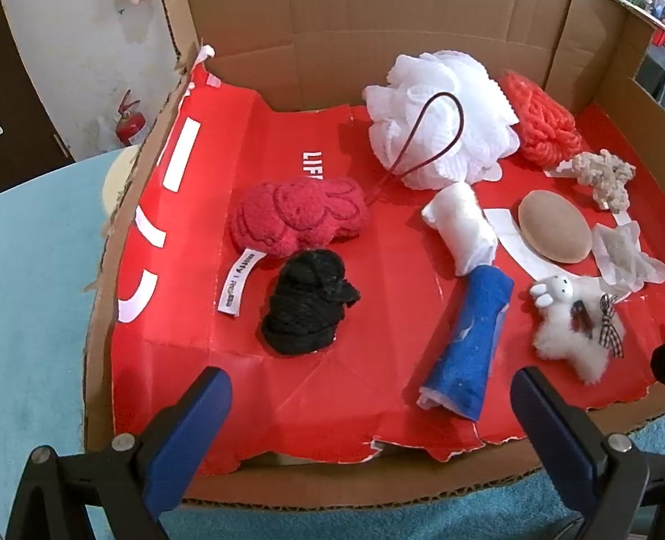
Tell me how far into the scene the point at (451, 336) sits, measured from the camera.
Answer: 5.8 inches
depth of the point at (606, 40)
Answer: 7.0 inches
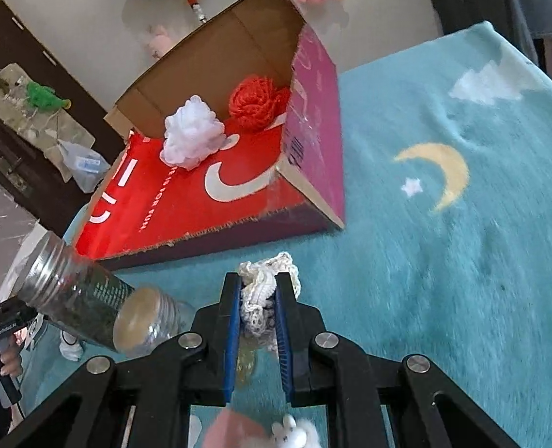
Tell me how far into the scene the point at (396, 142) sits, measured from the camera.
Answer: 8.6 inches
depth of the point at (209, 364)
Answer: 2.8 inches
